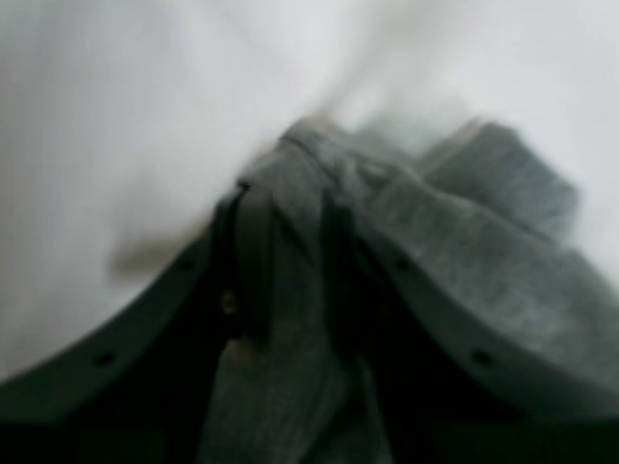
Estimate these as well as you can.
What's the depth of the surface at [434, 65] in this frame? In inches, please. I'd say 5.2 inches.
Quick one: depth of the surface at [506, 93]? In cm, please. Roughly 13.5 centimeters.
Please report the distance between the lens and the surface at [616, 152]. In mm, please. It's about 141 millimeters away.
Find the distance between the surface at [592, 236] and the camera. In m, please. 0.142 meters, roughly.
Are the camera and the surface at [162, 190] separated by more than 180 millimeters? no
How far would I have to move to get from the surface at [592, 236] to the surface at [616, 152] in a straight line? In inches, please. About 1.3 inches, straight-line.
